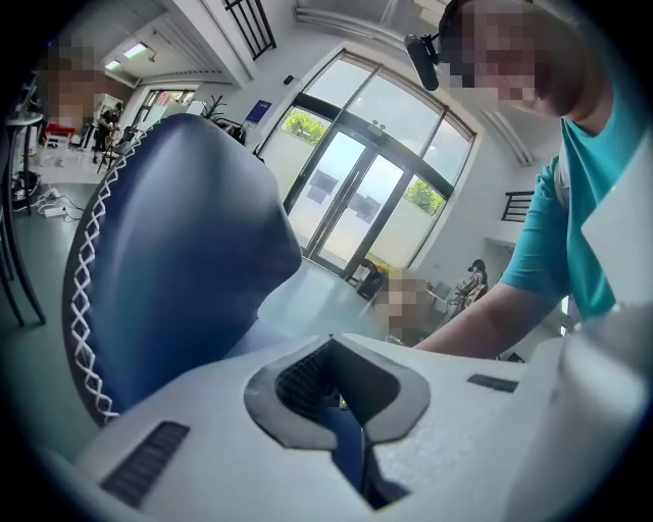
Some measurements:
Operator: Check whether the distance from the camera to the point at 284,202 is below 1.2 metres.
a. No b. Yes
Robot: a.
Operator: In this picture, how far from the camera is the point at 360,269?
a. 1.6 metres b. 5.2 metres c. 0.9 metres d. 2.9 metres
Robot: d.
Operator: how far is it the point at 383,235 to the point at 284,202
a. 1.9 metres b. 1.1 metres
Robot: a.
